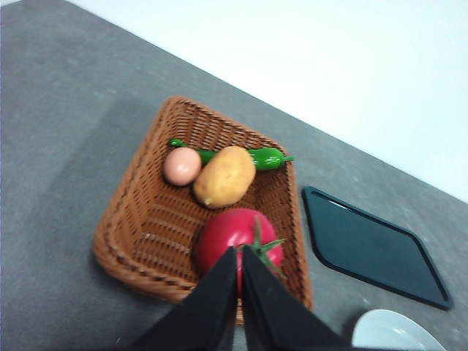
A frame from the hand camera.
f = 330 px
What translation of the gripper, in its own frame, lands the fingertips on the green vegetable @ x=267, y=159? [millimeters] 37 right, then 67 down, then 330 forward
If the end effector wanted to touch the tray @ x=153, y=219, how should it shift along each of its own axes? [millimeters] 91 left, then 95 down, then 207 forward
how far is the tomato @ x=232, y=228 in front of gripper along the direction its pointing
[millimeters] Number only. 159
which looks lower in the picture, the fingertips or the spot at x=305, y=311 the spot at x=305, y=311
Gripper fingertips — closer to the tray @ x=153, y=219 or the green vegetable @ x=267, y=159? tray
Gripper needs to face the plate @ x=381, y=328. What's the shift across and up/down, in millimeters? 173 right, then 249 down
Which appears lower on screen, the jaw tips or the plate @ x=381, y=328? the plate @ x=381, y=328
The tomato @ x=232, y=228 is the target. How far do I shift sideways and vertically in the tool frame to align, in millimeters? 7 left, then 79 down
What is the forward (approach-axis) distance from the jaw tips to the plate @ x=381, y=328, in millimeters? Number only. 214
